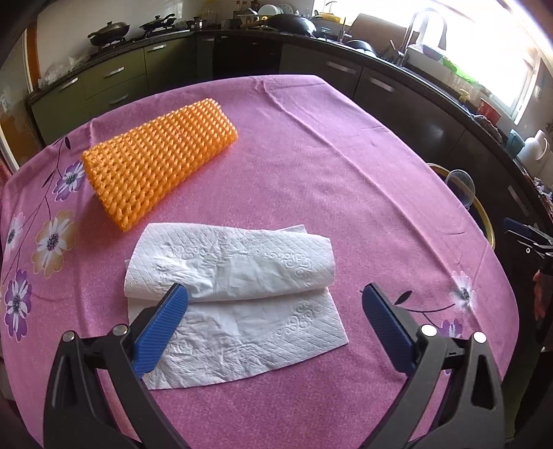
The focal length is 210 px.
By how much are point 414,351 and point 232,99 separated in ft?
1.049

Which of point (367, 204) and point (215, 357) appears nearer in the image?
point (215, 357)

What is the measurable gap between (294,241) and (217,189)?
0.074 meters

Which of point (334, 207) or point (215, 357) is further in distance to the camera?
point (334, 207)

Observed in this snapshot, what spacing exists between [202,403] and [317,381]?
6.4 cm

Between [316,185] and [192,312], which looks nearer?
[192,312]

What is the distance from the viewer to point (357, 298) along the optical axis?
125mm

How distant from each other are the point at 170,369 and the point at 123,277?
66mm

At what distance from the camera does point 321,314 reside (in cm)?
11.8

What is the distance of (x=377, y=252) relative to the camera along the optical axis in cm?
14.7

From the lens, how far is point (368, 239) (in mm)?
153

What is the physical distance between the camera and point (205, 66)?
3.630 feet

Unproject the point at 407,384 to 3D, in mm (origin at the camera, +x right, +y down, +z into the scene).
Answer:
(39, 46, 40)

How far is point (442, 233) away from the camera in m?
0.170

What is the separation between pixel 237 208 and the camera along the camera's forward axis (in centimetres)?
15.6

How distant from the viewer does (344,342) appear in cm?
10.8

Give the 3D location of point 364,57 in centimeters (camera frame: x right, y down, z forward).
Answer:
(30.7, -57.8, 50.1)

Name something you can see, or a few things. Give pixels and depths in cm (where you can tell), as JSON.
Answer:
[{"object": "pink tablecloth", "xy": [310, 165], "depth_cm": 19.4}, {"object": "bin", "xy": [484, 220]}, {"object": "orange knobbly mat", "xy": [159, 162], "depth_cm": 13.9}, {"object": "crumpled white paper towel", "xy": [235, 296], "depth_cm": 11.4}]
